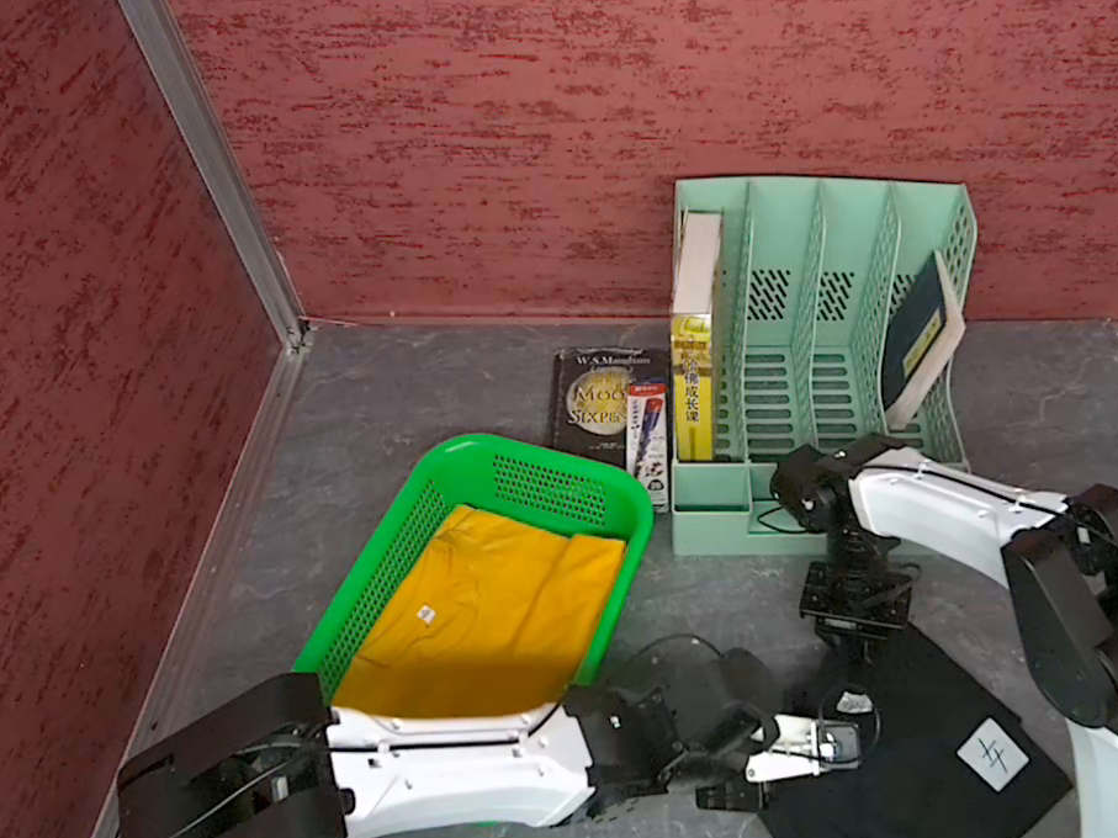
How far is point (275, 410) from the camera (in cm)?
118.8
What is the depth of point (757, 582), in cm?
98.7
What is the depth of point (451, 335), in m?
1.22
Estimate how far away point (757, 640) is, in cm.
93.8
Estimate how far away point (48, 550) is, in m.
0.79
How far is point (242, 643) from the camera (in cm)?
94.1
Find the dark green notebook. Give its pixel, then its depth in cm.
(925, 327), 102.7 cm
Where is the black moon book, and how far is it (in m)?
(591, 382), 1.140 m
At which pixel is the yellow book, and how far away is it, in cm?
(693, 311), 86.4 cm
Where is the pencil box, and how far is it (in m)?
(647, 406), 1.093 m
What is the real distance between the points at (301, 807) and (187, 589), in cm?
70.8
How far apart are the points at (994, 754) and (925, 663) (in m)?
0.10
